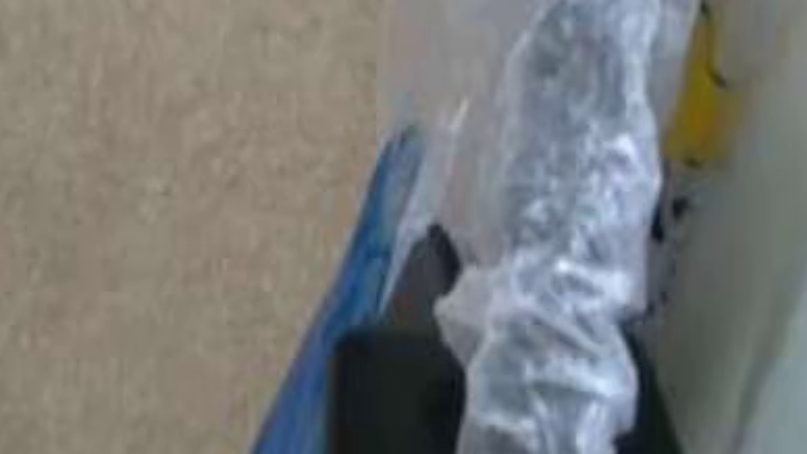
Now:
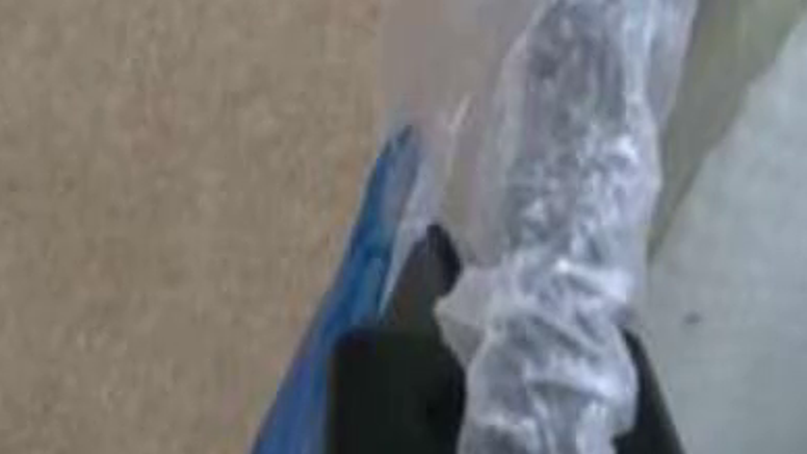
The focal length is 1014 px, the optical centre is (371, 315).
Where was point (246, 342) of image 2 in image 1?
[188, 344]
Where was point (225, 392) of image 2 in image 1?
[167, 393]
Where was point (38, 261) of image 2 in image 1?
out of view
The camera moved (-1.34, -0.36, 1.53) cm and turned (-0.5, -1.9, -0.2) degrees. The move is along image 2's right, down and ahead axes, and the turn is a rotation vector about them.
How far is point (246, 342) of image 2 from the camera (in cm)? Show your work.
Match in image 1: (188, 344)
Lens distortion: small
With the camera's turn undone = (188, 344) rotated by (0.5, 1.9, 0.2) degrees = (222, 334)
Shift in x = 222 - 246 = -24 px
Pixels from centre = 222 - 371 = -149 px
Depth = (focal length * move right - pixels from centre * move ahead) / shift = (1014 * (-1.34) - (-149) * 1.53) / (-24) = (-1358.76 - (-227.97)) / (-24) = -1130.79 / (-24) = 47.1 cm
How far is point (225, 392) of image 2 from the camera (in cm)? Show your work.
Match in image 1: (167, 393)
Lens distortion: small, but non-square pixels can throw off triangulation
Depth ≈ 45.5 cm
